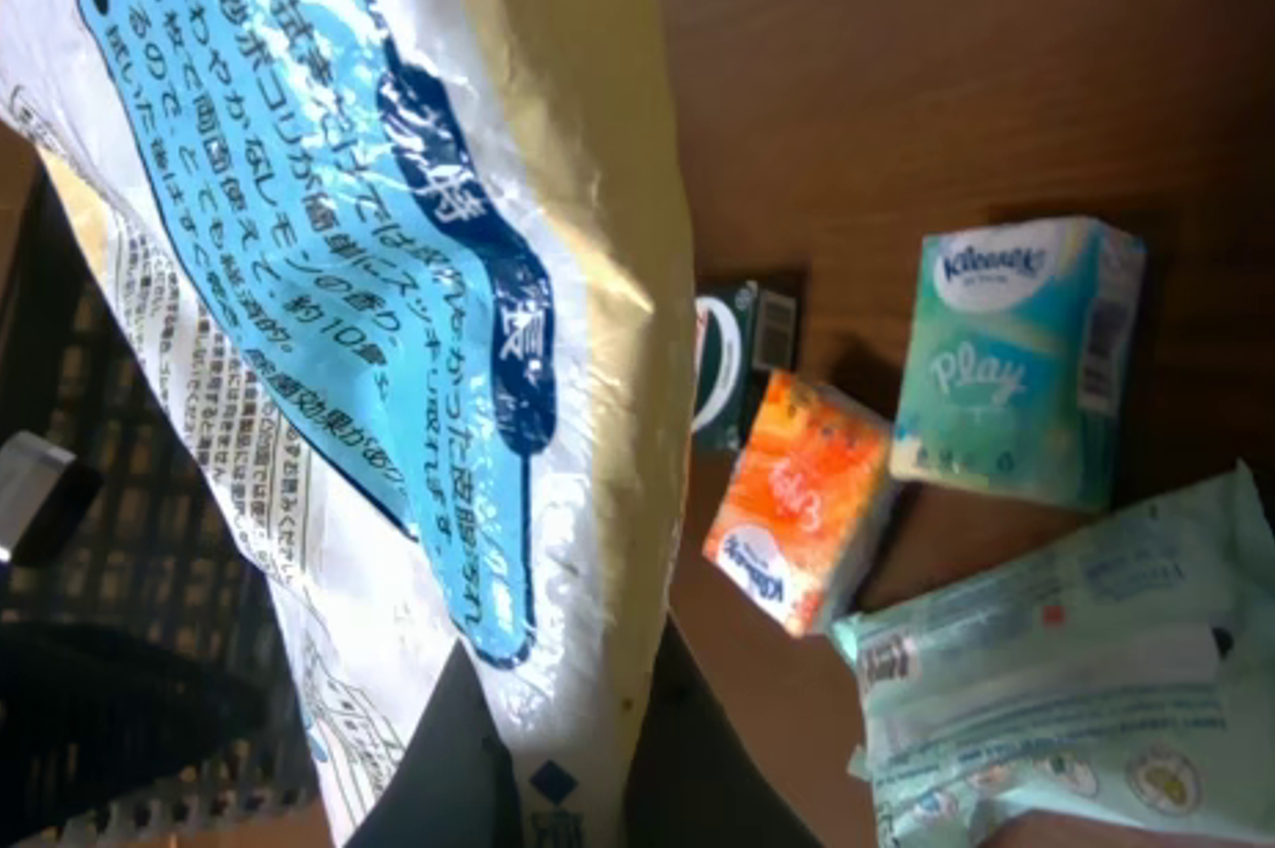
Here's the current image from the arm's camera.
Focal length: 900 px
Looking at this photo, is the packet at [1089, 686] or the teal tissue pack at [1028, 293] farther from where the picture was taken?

The teal tissue pack.

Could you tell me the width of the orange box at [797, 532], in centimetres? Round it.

Approximately 5 centimetres.

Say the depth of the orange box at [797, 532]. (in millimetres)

Approximately 279 millimetres.

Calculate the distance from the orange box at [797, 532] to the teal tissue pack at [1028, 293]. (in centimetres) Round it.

Approximately 10 centimetres.

